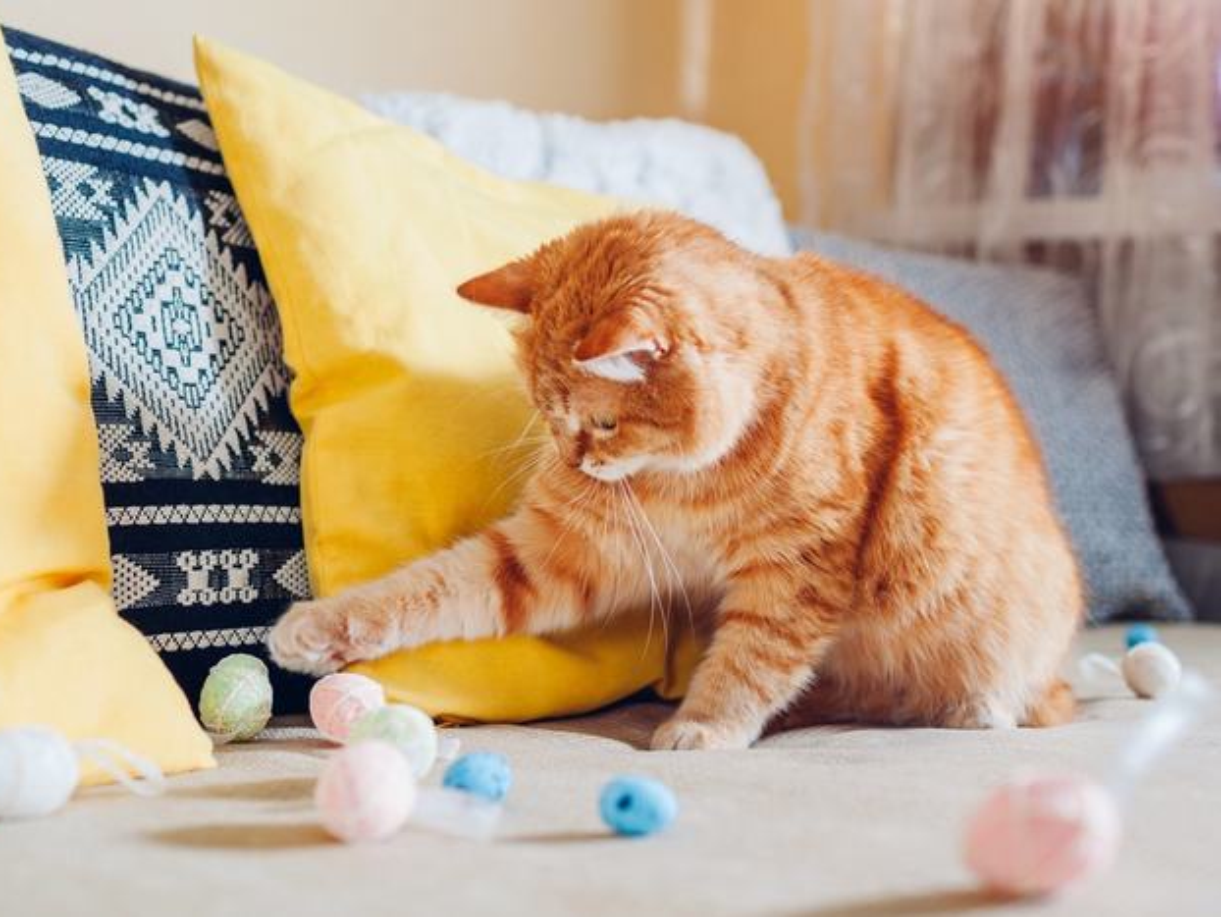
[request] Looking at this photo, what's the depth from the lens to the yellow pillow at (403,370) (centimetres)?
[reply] 113 centimetres.
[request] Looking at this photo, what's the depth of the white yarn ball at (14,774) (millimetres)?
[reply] 880 millimetres.
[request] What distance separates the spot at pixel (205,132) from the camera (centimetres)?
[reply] 118 centimetres.
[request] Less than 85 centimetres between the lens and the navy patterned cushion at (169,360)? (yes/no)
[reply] No.
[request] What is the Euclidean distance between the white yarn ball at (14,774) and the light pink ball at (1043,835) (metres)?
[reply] 0.43 metres.
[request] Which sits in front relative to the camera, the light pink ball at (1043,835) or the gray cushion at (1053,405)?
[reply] The light pink ball.
